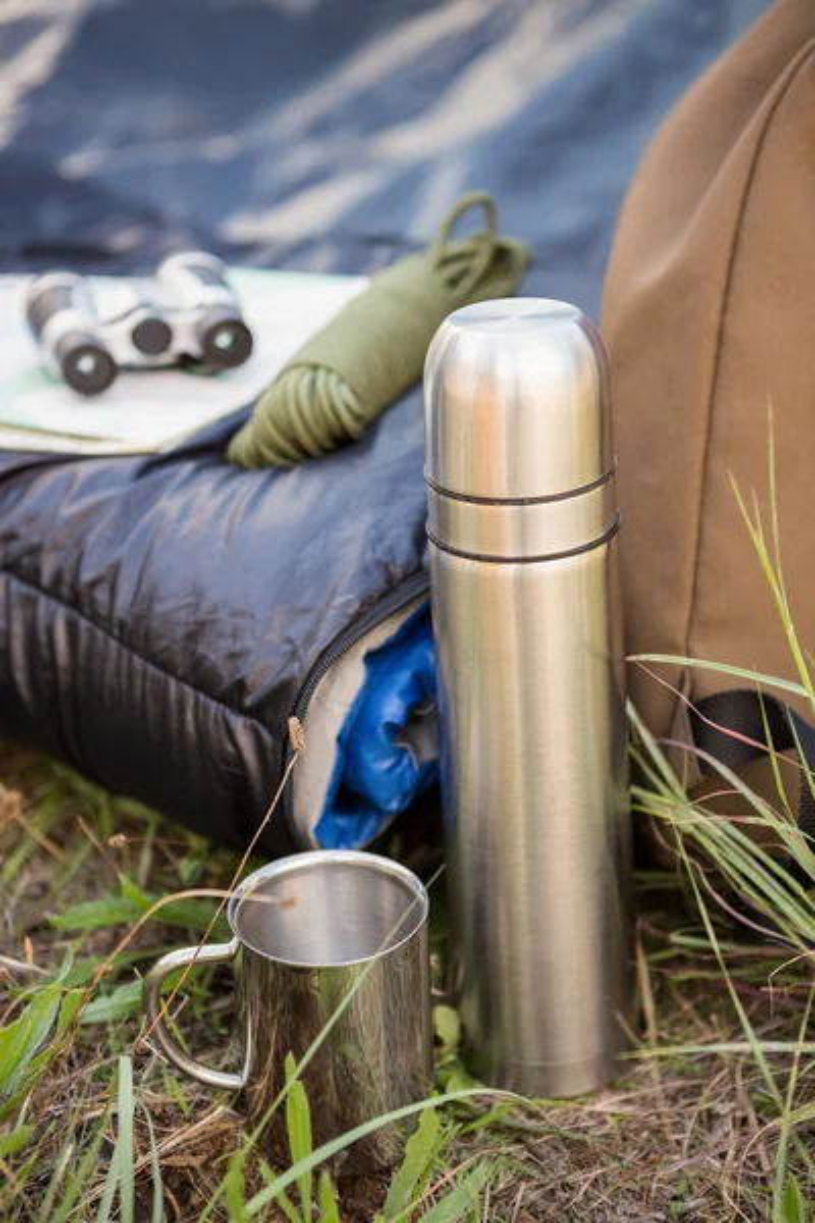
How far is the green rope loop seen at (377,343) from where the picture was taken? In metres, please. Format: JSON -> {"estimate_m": 1.166}
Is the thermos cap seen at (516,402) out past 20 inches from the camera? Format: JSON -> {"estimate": true}
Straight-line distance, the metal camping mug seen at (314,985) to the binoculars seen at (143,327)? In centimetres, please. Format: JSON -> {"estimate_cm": 42.4}
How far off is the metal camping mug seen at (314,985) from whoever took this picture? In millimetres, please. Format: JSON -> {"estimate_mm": 926}
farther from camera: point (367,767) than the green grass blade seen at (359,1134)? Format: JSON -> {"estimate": true}
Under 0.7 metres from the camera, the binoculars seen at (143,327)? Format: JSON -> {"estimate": false}
